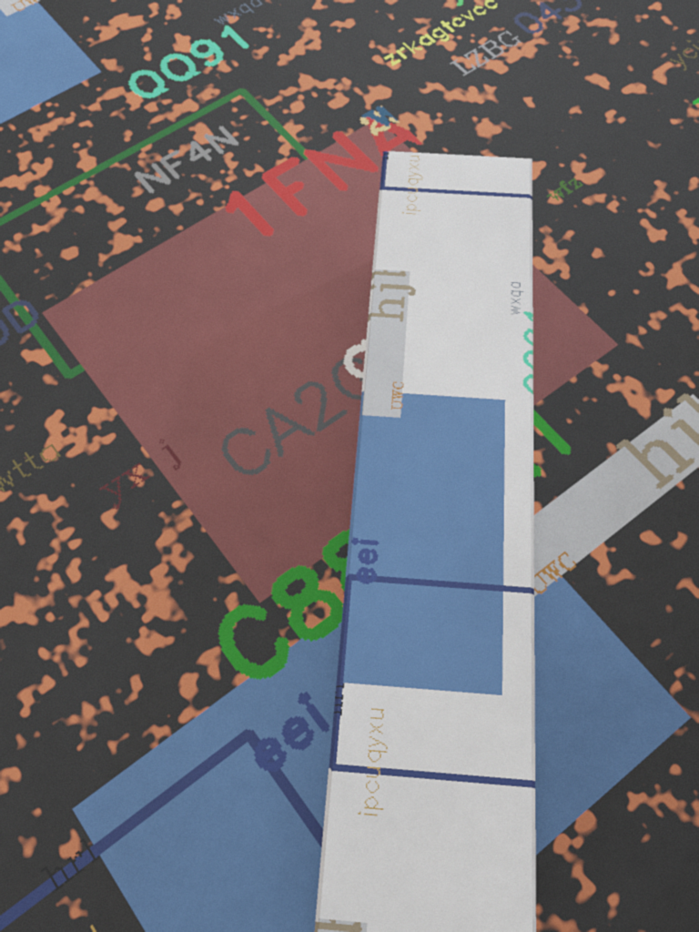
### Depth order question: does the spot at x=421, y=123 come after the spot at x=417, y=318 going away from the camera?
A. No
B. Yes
B

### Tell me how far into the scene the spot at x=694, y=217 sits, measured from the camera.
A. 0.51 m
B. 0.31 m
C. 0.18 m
B

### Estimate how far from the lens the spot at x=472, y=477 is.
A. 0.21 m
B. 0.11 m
A

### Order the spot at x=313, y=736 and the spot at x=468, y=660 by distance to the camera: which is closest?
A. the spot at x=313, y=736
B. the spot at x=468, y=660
B

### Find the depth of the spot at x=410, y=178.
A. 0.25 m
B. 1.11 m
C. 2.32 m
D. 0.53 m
A

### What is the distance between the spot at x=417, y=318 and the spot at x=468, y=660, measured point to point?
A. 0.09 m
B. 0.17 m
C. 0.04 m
A

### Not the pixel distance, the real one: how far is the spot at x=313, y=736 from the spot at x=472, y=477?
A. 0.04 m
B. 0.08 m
B

